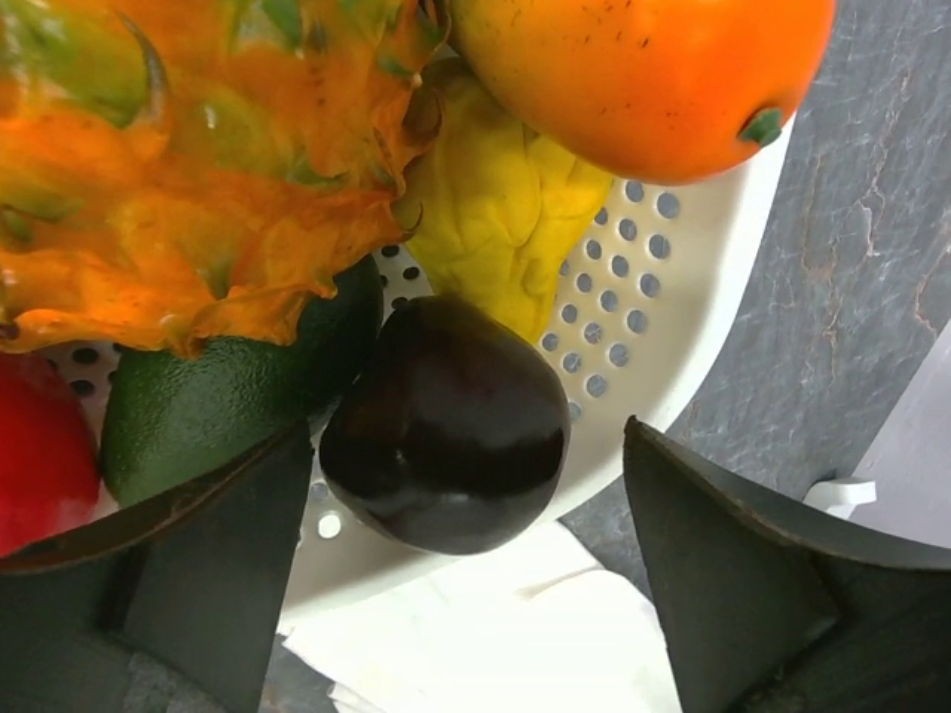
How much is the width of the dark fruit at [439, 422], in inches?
2.2 in
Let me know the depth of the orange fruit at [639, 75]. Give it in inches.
3.3 in
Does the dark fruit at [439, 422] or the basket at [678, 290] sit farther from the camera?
The basket
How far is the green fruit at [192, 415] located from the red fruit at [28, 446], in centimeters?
3.4 cm
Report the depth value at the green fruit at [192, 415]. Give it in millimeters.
144 mm
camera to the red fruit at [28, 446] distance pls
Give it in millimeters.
131 mm
